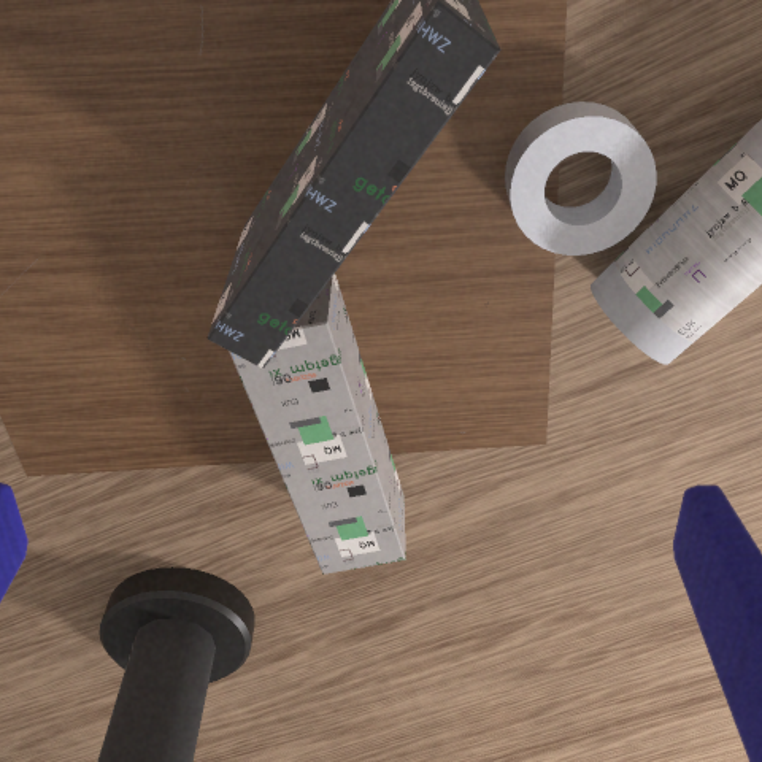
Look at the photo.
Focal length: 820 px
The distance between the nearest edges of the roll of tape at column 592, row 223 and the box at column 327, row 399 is 8.4 centimetres.
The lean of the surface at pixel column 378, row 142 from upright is 90 degrees.
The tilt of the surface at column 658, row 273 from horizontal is 50 degrees.
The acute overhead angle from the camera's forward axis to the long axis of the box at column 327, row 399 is 14 degrees.
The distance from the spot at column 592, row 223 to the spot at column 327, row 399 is 13.6 centimetres.
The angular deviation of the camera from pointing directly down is 35 degrees.
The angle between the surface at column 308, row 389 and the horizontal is 0 degrees.
